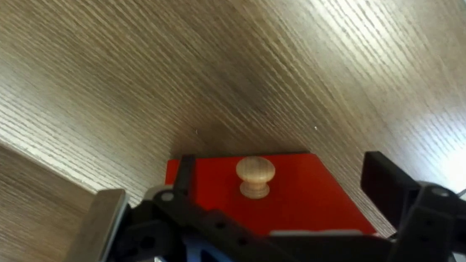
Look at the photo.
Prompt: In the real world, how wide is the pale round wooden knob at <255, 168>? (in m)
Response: About 0.020 m.

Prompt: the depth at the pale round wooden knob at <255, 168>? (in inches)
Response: About 7.5 in.

